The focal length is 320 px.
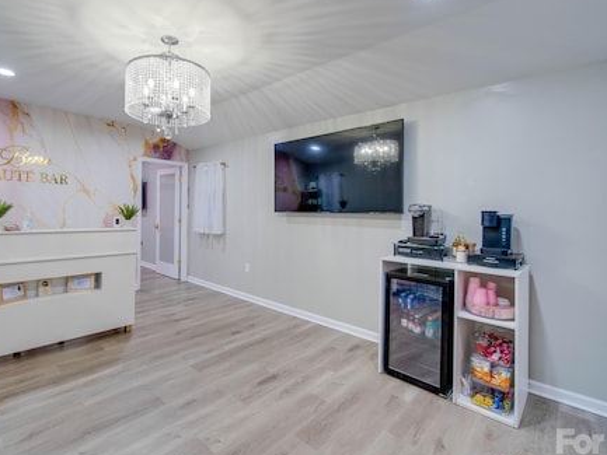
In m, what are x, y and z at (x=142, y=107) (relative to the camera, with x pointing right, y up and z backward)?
(-1.24, 0.92, -2.23)

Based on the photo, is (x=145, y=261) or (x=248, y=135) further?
(x=145, y=261)

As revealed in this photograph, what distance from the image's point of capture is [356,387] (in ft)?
8.64

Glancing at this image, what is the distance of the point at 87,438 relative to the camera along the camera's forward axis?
1.76 metres

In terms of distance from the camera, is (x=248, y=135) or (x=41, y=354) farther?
(x=248, y=135)

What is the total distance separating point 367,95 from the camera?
319 centimetres

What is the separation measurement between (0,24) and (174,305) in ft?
11.3

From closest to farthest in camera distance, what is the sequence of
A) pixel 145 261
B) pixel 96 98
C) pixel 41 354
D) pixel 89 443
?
pixel 89 443 < pixel 41 354 < pixel 96 98 < pixel 145 261

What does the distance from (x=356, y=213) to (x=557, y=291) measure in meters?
1.65

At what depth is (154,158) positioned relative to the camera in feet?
16.0

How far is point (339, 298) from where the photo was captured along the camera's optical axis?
377cm

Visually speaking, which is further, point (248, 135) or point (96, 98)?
point (248, 135)

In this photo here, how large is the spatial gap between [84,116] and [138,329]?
2.99 metres

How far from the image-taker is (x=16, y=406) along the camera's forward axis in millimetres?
1928

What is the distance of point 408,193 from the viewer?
3.27 m

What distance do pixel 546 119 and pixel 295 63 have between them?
1.93 meters

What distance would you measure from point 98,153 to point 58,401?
10.9 ft

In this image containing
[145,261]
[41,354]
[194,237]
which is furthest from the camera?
[145,261]

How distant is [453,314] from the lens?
262 centimetres

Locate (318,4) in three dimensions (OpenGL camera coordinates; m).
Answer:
(0.07, 1.34, -1.90)

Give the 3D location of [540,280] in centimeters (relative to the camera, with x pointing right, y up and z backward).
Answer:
(171, -38, -274)

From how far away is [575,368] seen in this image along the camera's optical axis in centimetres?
267

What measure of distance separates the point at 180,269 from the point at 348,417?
13.9ft
